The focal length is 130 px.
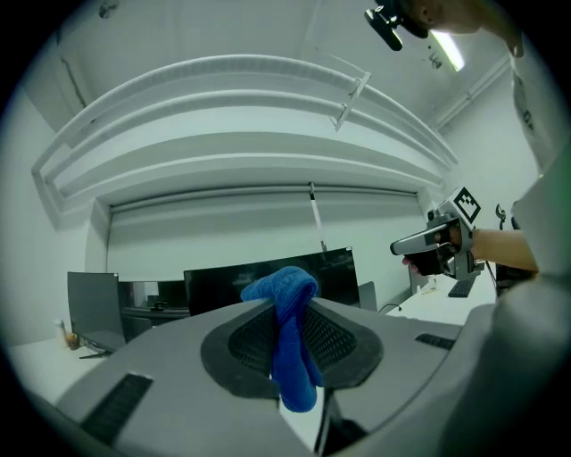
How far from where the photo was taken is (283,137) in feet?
2.726

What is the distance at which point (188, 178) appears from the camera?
748 mm

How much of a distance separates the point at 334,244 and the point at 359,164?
2.457ft

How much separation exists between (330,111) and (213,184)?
36.39 inches

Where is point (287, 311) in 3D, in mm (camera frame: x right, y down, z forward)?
(0, 66, 99)

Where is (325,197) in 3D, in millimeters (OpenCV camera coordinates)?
(323, -269, 1111)

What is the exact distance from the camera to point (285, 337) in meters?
0.100

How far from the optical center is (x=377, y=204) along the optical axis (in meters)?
1.238

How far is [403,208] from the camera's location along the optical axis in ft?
4.424

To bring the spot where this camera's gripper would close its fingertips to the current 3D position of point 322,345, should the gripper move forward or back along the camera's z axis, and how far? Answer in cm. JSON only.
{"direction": "back", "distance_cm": 2.9}

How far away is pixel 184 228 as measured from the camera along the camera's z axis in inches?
31.39

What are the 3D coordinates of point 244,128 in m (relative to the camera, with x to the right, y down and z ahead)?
(-0.284, -0.664, 0.742)

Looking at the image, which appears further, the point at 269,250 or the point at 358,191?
the point at 358,191

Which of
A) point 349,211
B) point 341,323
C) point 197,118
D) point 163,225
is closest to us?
point 341,323

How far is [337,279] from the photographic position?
47.9 centimetres

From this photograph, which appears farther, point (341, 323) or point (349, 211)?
point (349, 211)

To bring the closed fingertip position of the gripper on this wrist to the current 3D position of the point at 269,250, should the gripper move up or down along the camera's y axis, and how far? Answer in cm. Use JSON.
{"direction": "down", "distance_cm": 8.8}

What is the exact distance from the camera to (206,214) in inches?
33.89

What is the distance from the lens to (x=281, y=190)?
3.361ft

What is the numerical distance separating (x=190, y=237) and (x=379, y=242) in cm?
153.6

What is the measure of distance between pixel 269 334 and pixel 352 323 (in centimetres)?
7.1

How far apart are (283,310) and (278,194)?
99.1cm

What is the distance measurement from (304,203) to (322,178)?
248 mm

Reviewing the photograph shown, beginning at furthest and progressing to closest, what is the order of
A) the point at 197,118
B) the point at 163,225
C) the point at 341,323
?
1. the point at 163,225
2. the point at 197,118
3. the point at 341,323

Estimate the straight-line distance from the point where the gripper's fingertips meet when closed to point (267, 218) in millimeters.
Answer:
863

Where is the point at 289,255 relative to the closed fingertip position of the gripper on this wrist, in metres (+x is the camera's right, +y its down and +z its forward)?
(0.007, 0.127, 0.793)

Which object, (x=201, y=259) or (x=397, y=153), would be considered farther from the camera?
(x=397, y=153)
